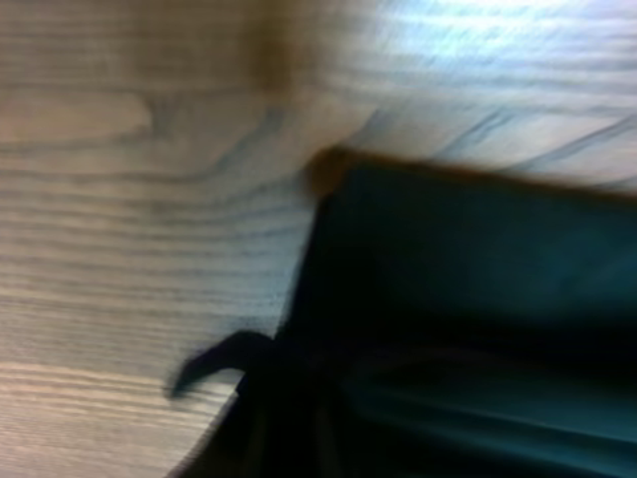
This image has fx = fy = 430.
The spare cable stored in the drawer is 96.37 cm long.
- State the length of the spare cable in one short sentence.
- The spare cable is 96.37 cm long.
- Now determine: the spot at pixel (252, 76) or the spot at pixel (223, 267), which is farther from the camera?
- The spot at pixel (223, 267)
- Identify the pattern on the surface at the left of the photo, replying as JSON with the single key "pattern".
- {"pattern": "wood grain"}
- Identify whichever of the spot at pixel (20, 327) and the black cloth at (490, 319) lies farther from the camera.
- The spot at pixel (20, 327)
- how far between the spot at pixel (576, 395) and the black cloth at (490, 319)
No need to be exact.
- Approximately 2 inches
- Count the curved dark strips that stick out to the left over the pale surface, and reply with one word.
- One
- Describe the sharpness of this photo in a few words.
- Blurry and out of focus
